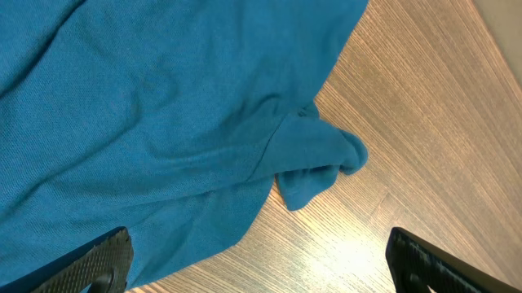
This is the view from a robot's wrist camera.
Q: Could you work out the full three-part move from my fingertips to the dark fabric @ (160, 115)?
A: 8.0 centimeters to the left, 0.3 centimeters up, 12.8 centimeters forward
